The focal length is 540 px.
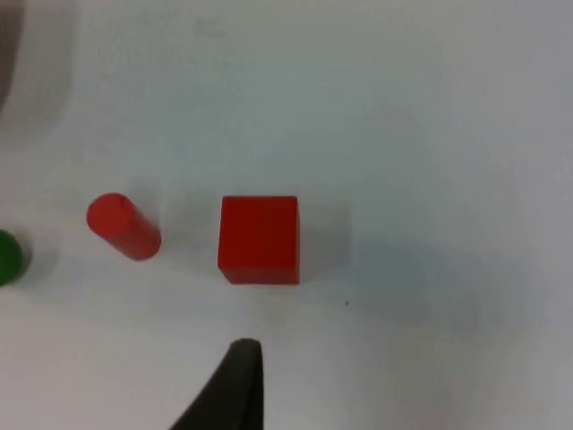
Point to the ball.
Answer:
(8, 259)

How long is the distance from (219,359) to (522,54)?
12.54 inches

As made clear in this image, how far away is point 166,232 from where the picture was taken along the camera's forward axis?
388 mm

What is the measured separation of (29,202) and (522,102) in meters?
0.369

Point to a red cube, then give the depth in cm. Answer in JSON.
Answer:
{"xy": [258, 240], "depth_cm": 32.6}

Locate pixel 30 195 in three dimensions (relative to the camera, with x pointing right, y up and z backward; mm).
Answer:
(-188, 26, -406)

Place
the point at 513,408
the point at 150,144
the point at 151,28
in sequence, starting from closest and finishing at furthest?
the point at 513,408, the point at 150,144, the point at 151,28

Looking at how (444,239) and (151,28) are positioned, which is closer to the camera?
(444,239)

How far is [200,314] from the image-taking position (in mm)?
366

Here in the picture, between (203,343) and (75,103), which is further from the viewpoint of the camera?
(75,103)

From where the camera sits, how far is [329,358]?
350 millimetres

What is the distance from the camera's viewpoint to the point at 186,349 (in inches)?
14.12

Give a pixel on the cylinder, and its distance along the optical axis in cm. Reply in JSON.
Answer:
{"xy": [122, 227], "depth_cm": 32.8}

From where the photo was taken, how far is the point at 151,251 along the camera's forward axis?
0.376 m

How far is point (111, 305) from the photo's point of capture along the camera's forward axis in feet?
1.223

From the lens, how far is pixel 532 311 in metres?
0.352

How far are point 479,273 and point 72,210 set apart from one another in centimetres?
28.9

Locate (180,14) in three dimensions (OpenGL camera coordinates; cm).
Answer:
(-8.7, 17.9, -45.6)

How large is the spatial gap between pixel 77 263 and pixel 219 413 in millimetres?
331

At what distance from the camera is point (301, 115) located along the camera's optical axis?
1.358 ft
